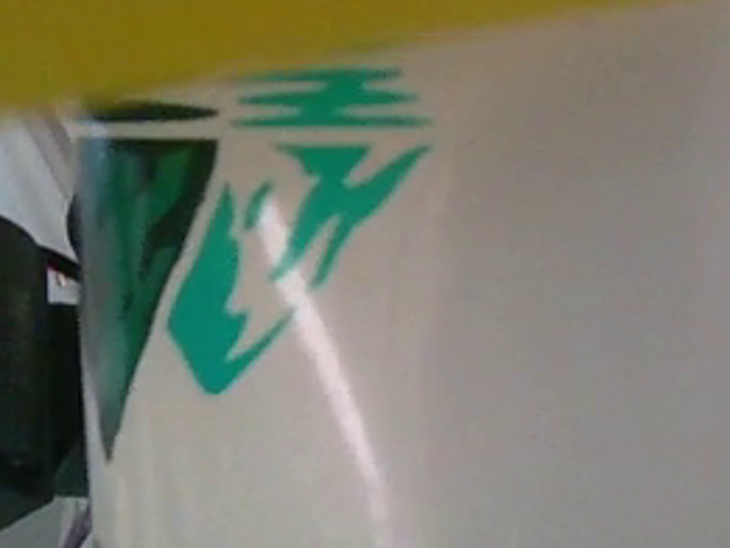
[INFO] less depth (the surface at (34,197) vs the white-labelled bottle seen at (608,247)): white-labelled bottle seen at (608,247)
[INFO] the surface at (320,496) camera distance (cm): 6.4
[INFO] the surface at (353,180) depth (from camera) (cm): 6.1
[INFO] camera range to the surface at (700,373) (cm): 5.8
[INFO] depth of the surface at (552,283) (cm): 5.8
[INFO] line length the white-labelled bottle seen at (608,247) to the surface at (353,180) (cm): 1.4
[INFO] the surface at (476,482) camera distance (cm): 6.0
